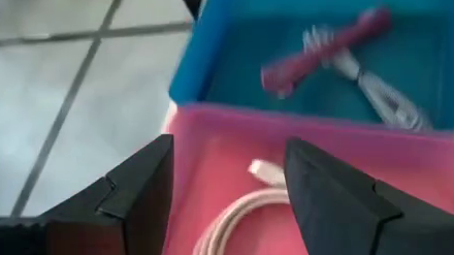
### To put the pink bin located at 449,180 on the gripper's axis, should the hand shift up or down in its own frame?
Move down.

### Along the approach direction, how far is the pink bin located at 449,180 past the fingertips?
It's 0.134 metres.

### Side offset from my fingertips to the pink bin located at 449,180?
It's 0.188 metres to the right.

